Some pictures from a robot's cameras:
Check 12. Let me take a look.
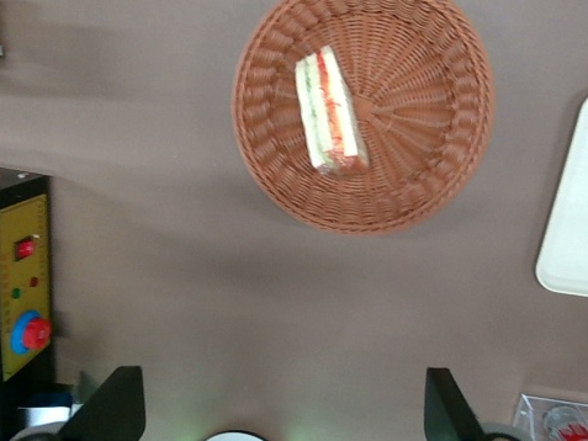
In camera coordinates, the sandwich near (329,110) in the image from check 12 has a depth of 50 centimetres.
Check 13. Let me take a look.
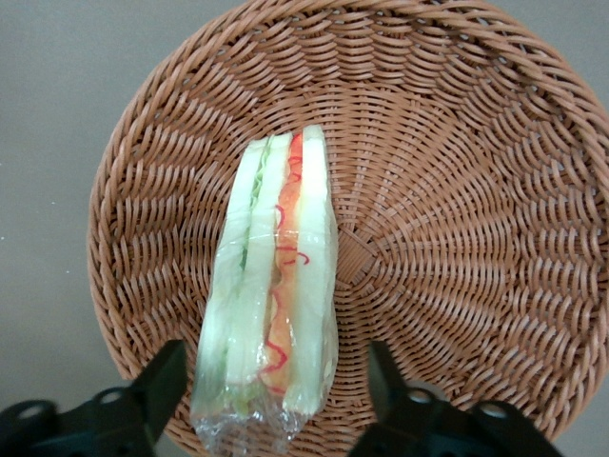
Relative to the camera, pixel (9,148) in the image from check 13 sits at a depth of 26 centimetres.
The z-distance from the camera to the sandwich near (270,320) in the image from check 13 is 14 centimetres.
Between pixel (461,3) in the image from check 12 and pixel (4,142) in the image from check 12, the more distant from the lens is pixel (4,142) in the image from check 12.
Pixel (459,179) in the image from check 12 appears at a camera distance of 54 centimetres.
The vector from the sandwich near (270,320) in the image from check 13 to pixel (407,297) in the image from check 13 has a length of 13 centimetres.
